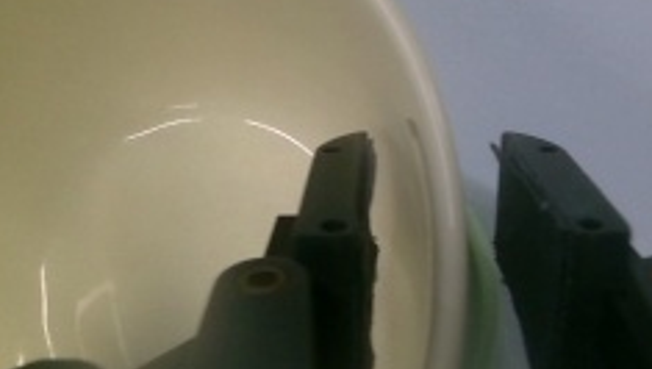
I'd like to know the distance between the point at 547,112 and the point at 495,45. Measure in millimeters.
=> 20mm
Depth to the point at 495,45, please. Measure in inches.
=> 5.2in
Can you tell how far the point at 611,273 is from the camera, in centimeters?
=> 6.5cm
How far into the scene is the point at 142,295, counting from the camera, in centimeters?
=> 12.8cm
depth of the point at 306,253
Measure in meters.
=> 0.069m
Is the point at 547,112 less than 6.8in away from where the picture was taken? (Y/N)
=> Y
